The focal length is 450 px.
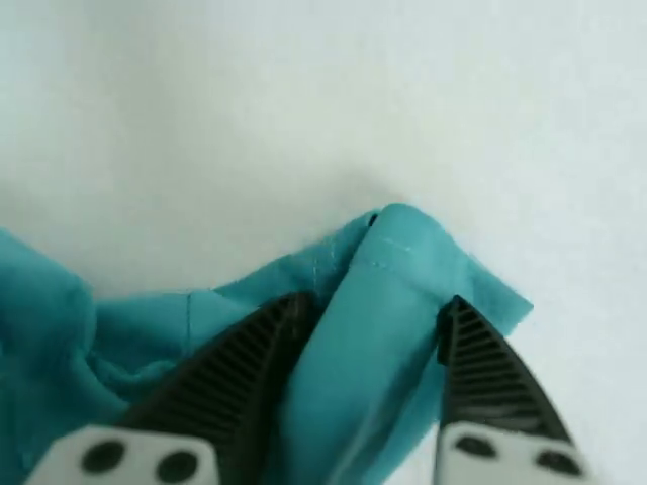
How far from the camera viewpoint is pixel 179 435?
8.0 centimetres

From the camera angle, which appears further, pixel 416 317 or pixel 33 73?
pixel 33 73

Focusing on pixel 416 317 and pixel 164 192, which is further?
pixel 164 192

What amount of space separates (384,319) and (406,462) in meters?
0.053

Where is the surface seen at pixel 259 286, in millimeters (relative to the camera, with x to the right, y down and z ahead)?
(-22, 13, 135)

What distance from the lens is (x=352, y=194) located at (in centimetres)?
13.2

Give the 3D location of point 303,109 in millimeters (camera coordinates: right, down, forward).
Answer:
(-9, -39, 132)

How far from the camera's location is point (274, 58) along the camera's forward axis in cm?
13.2

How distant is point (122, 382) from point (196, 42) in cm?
9.9

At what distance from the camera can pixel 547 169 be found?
12.6 centimetres

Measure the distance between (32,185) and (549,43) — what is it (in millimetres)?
158

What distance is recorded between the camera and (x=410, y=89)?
129mm

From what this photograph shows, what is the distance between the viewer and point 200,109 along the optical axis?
0.136 metres

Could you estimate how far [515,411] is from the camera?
0.086 meters

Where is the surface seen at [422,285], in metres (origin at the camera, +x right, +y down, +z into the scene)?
(0.023, 0.011, 0.117)

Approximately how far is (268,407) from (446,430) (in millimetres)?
41

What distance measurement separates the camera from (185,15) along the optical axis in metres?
0.134

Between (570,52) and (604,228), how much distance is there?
0.160ft

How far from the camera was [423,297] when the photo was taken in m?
0.117
